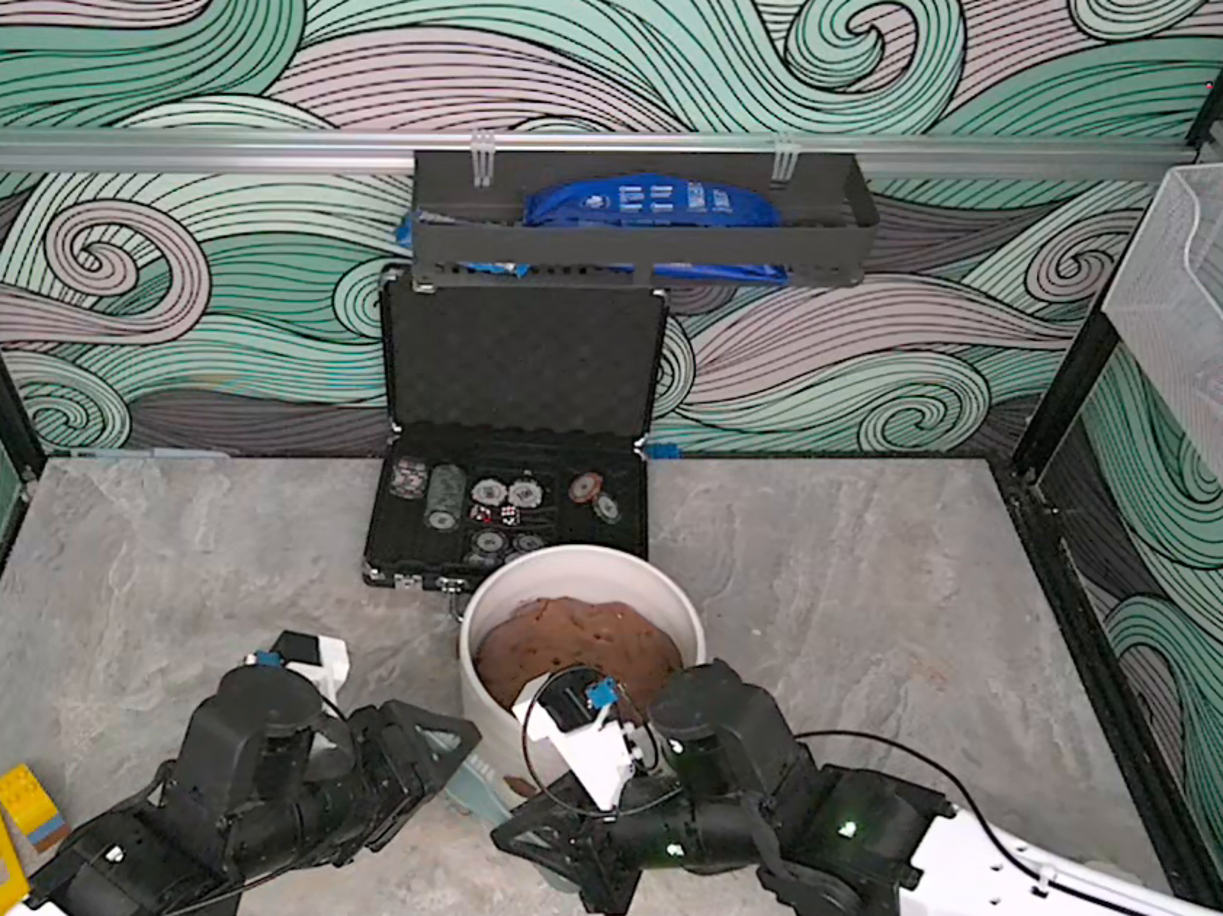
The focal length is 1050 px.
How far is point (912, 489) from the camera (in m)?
1.212
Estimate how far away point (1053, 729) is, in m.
1.007
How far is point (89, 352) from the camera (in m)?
1.164
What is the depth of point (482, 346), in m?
1.122
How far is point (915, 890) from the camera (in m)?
0.527
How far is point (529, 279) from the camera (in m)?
0.916
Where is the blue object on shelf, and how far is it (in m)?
(551, 205), 0.949 m
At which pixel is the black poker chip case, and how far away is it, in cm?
(520, 410), 117.9 cm
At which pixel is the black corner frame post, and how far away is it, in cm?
(2, 411), 119.5 cm
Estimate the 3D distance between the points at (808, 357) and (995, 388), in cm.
22.5
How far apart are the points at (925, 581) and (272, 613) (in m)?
0.692
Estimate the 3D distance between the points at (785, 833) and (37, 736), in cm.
72.4
